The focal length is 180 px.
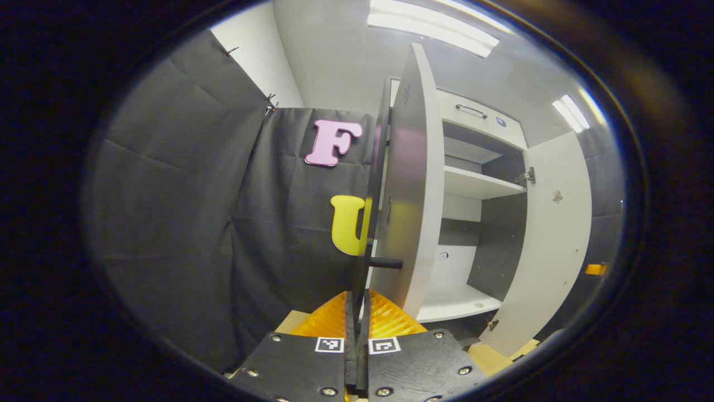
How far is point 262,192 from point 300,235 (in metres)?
0.23

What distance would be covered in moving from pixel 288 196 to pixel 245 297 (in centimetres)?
53.4

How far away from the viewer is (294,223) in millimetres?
580

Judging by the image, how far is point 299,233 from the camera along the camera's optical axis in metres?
0.58

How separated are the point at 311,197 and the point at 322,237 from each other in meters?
0.16

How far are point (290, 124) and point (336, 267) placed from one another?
0.64m

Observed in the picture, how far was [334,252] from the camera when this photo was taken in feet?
1.90

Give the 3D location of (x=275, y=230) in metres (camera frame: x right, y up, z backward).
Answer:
(-0.287, -0.110, -0.577)

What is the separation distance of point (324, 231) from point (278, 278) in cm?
28.2

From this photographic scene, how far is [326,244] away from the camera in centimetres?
58.2

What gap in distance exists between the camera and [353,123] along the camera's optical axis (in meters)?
0.62

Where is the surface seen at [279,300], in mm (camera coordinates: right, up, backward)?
(-307, -435, -564)

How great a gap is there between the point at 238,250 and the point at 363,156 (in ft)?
2.08

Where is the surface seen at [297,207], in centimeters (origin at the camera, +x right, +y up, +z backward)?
(-20.1, -1.5, -58.5)

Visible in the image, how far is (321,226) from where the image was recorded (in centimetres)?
58.4

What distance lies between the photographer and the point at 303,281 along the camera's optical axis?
1.880 ft

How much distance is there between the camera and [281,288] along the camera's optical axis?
56.6 centimetres

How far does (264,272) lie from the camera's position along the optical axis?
1.843 ft
